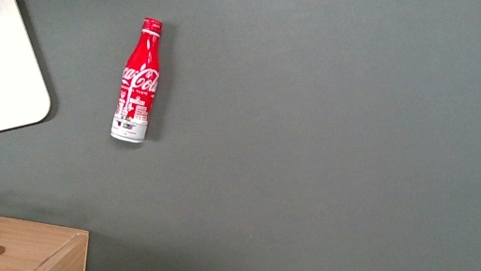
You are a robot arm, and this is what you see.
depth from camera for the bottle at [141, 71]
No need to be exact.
Approx. 55 cm
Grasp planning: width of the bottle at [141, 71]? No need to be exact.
Approx. 5 cm
